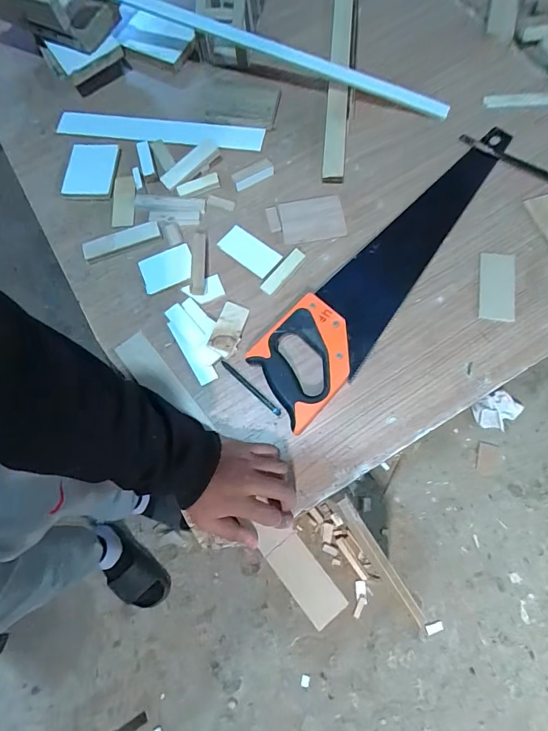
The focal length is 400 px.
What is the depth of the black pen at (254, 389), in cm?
50.3
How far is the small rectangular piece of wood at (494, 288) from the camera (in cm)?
51.9
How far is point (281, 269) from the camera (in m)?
0.54
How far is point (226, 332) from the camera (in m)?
0.52
